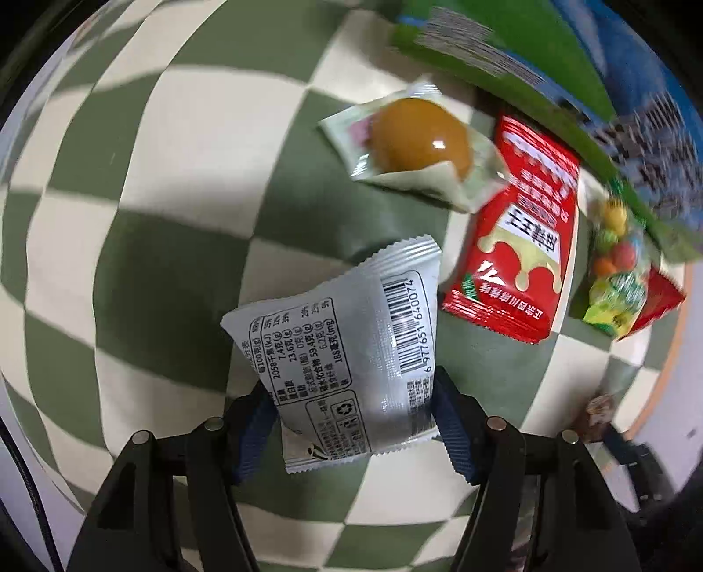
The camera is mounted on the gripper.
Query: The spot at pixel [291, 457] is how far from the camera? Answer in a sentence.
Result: Its depth is about 9.7 cm.
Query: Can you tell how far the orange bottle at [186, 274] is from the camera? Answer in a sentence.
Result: I'd need a view that shows the orange bottle, and this one doesn't.
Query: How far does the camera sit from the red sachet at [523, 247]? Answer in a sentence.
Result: The camera is 9.8 cm from the red sachet at [523, 247].
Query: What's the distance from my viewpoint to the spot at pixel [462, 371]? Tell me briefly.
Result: Around 11.1 cm.
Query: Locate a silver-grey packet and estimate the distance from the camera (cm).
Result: [347, 352], 9.0 cm
